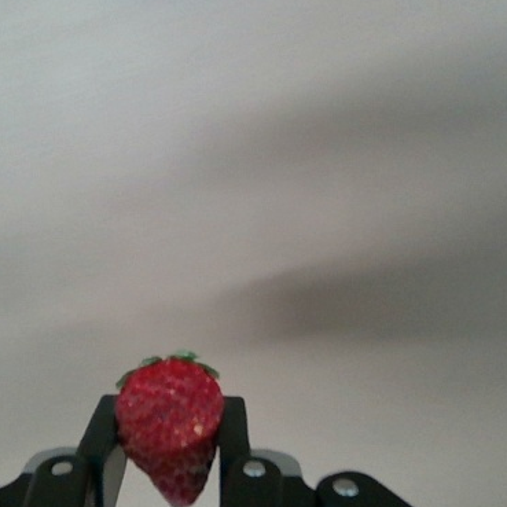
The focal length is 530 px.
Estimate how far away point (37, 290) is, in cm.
24.8
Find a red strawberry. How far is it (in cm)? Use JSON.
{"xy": [171, 403], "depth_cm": 13.6}
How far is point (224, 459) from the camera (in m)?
0.124
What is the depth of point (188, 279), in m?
0.236
